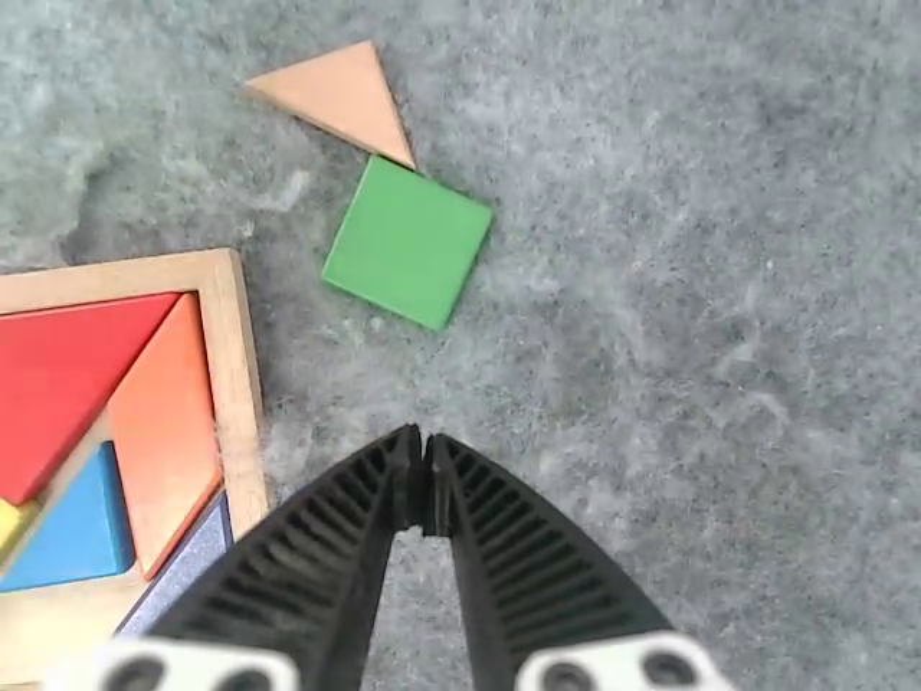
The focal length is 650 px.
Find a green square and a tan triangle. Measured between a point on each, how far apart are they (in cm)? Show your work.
Green square: pixel (410, 236), depth: about 17.3 cm
Tan triangle: pixel (337, 89), depth: about 17.1 cm
Difference across the image: about 4.2 cm
Depth difference = 17.3 - 17.1 = 0.2 cm
Distance = sqrt(difference across the image^2 + depth difference^2) = sqrt(4.2^2 + 0.2^2) = 4.2 cm
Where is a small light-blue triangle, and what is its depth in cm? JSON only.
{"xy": [81, 540], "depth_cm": 17.2}
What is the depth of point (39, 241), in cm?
17.8
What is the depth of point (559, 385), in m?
0.182
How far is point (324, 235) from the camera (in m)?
0.180
